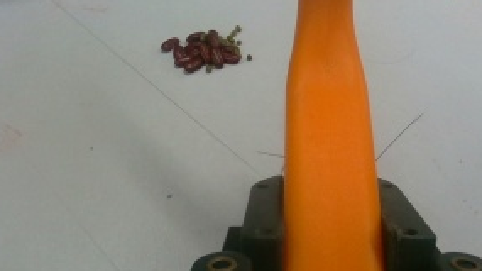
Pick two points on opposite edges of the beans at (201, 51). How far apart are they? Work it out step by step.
Physical size ≈ 5.1 cm
Opposite edges: (172, 56), (239, 46)
Apparent size = √((239 − 172)² + (56 − 46)²) = 68 px
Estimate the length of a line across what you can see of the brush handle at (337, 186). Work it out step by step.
Physical size ≈ 2.3 cm
Opposite edges: (283, 186), (377, 186)
Apparent size = 377 − 283 = 94 px
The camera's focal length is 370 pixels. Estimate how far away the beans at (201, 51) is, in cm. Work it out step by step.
Depth = focal length × physical size ÷ apparent size = 370 × 5.1 ÷ 68 = 27.7 cm
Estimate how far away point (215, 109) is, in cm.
25.0
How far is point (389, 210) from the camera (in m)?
0.087
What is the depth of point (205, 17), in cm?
30.6
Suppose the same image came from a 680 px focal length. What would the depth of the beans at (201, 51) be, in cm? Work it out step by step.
Depth = focal length × physical size ÷ apparent size = 680 × 5.1 ÷ 68 = 51.0 cm
